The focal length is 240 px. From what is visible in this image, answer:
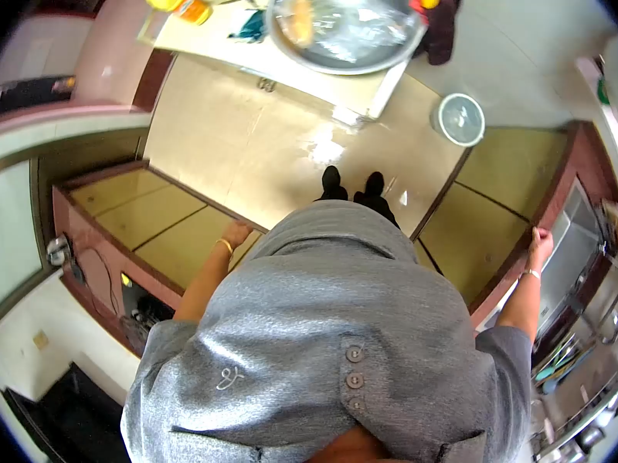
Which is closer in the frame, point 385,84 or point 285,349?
point 285,349

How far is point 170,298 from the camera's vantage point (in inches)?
25.99

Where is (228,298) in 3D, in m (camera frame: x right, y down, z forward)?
(-0.069, 0.057, 0.191)

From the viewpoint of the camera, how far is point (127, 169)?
4.116ft

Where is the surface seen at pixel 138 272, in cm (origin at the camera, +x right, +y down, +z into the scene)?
(-59.5, 13.8, 66.7)

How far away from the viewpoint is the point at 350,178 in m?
1.255

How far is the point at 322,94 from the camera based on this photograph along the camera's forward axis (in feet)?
1.728

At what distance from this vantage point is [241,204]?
141.6cm

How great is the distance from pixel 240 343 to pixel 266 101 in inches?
50.71

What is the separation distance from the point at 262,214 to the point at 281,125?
53.3 cm

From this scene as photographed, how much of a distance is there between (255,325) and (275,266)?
5.8cm

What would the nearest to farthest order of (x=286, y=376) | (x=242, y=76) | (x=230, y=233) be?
(x=286, y=376), (x=230, y=233), (x=242, y=76)

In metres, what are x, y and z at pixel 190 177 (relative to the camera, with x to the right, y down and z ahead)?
(-0.789, -0.360, 1.422)

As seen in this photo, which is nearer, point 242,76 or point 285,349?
point 285,349

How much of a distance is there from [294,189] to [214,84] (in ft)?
2.820

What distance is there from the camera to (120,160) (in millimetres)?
1246

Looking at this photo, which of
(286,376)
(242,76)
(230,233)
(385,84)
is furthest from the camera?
(242,76)

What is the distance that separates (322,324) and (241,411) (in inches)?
3.47

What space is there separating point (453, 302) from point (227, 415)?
0.210 metres

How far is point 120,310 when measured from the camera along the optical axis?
2.612ft

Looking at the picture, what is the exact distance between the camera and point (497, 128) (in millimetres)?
781

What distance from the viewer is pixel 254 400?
123mm
